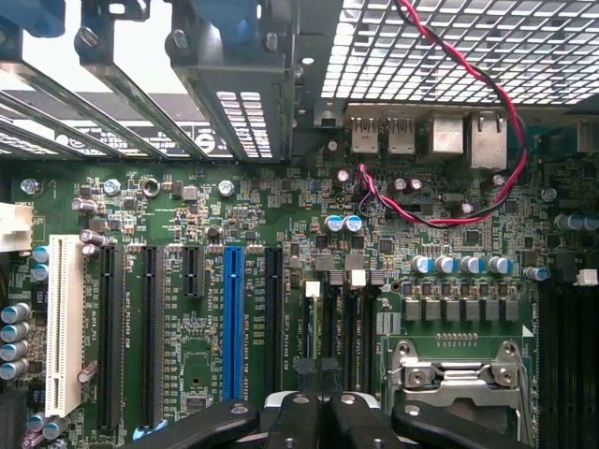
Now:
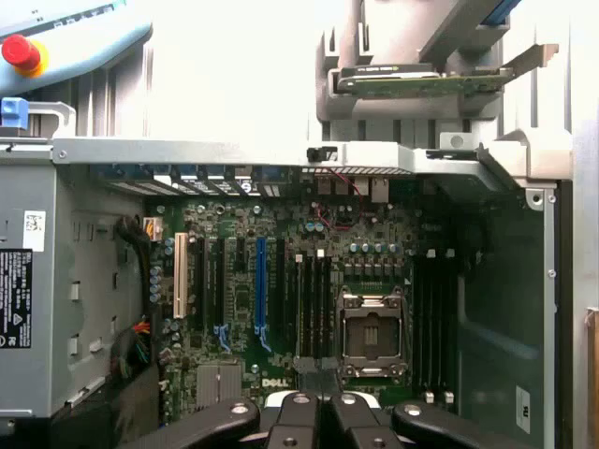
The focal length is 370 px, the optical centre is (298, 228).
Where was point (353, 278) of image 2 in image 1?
[421, 326]
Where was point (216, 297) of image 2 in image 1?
[141, 368]
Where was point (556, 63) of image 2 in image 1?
out of view
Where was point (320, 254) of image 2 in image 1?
[358, 280]
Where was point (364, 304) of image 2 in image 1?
[446, 380]
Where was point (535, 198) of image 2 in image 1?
out of view
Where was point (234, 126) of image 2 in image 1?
hidden
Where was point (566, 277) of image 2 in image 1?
out of view
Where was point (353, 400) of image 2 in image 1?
on the gripper
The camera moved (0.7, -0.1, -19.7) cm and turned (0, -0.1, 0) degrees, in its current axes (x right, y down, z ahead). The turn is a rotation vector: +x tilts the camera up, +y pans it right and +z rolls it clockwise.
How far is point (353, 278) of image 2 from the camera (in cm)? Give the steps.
In image 1: (421, 326)
Lens distortion: small
With the camera's turn undone = (421, 326) rotated by (0, 0.1, 0) degrees = (422, 326)
Shift in x = 422 - 353 = 69 px
Pixels from centre = 422 - 298 = 124 px
Depth = (focal length * move right - pixels from centre * move ahead) / shift = (370 * 0.7 - 124 * (-19.7)) / 69 = (259 - (-2442.8)) / 69 = 2701.8 / 69 = 39.2 cm
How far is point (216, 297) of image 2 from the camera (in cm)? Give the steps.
In image 1: (141, 368)
Lens distortion: small
With the camera's turn undone = (141, 368) rotated by (0, 0.1, 0) degrees = (142, 368)
Shift in x = 142 - 216 = -74 px
Pixels from centre = 142 - 298 = -156 px
Depth = (focal length * move right - pixels from centre * move ahead) / shift = (370 * 0.7 - (-156) * (-19.7)) / (-74) = (259 - 3073.2) / (-74) = -2814.2 / (-74) = 38.0 cm
